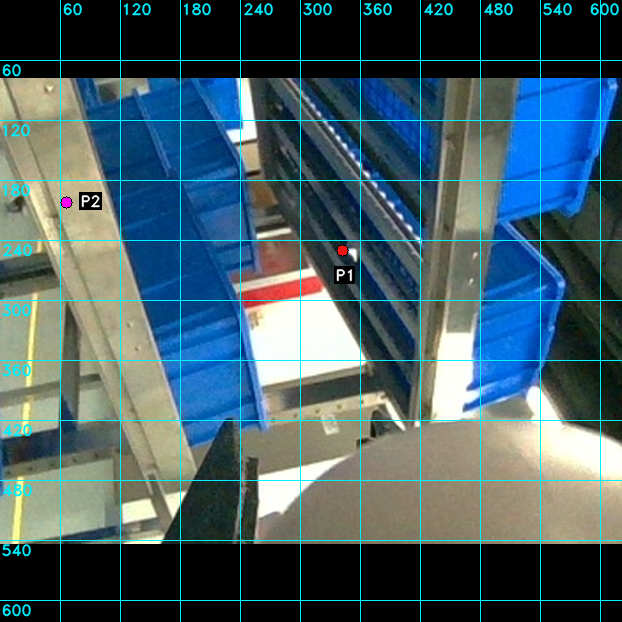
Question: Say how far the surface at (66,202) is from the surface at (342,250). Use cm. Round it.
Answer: 95 centimeters

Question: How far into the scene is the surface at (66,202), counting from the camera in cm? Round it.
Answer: 88 centimeters

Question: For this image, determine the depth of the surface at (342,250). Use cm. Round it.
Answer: 175 centimeters

